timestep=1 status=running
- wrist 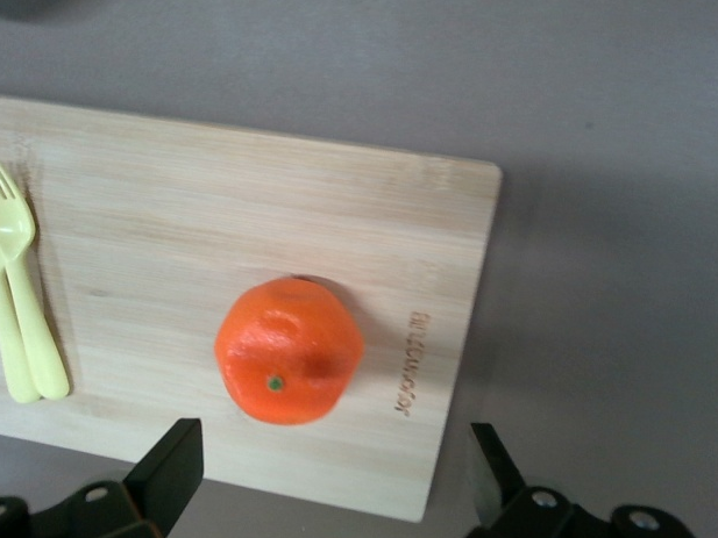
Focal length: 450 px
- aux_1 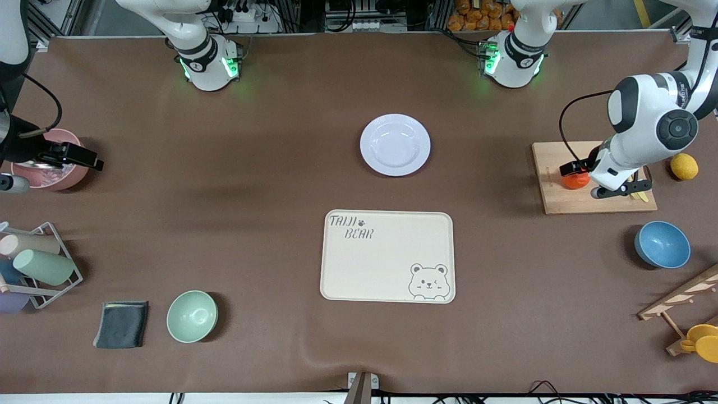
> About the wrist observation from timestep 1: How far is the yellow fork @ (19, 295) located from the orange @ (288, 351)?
19.0 centimeters.
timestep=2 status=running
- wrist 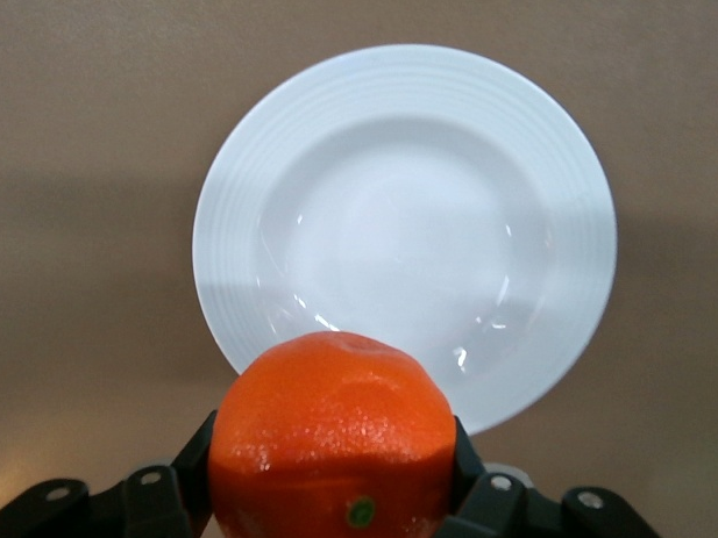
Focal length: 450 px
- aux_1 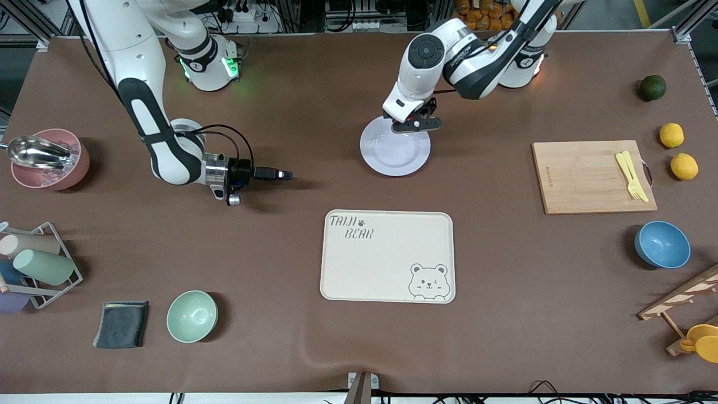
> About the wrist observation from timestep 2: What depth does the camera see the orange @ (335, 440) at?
10.8 centimeters.
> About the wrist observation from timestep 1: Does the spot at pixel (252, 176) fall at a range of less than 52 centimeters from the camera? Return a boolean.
True
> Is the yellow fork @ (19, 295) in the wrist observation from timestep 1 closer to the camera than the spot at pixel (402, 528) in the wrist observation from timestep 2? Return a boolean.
False
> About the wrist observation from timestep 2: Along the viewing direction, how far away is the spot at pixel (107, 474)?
32.8 centimeters.
